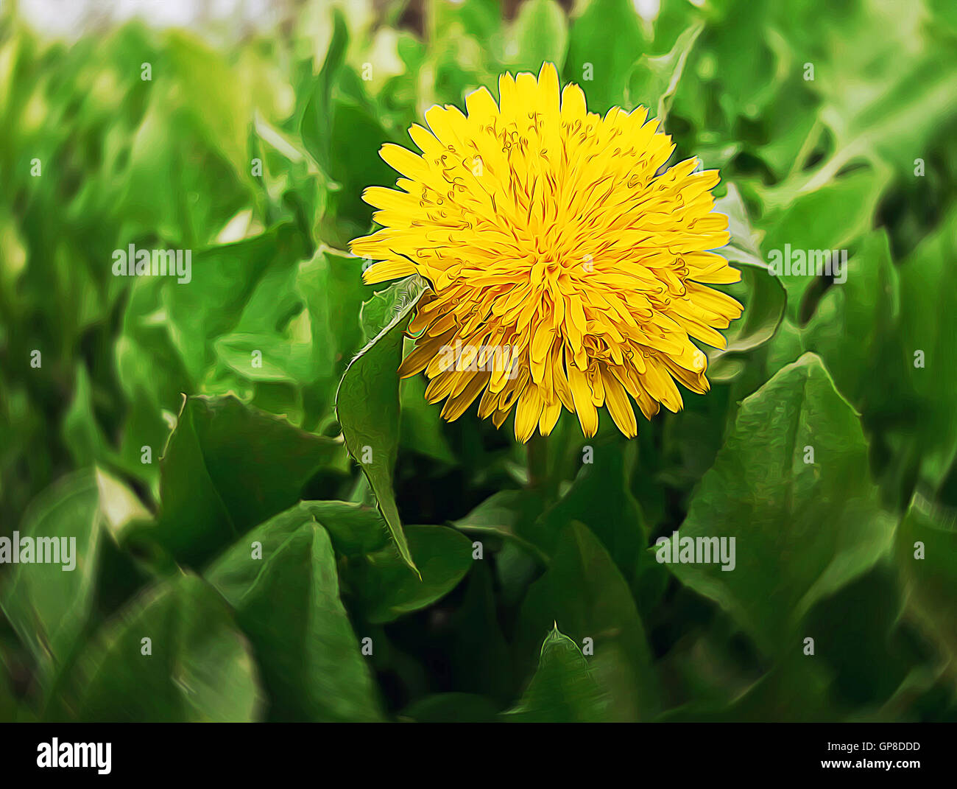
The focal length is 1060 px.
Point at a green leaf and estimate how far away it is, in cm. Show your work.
Position in the image: (785, 505)
Edge pixels: (756, 641), (819, 359)
Size in pixels = √((819 − 756)² + (641 − 359)²) = 289 px
Physical size ≈ 3.1 cm
Depth = focal length × physical size / size in pixels = 1060 × 3.1 / 289 = 11.4 cm
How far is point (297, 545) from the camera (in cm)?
10.7
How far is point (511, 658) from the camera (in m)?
0.117
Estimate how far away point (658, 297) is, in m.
0.111
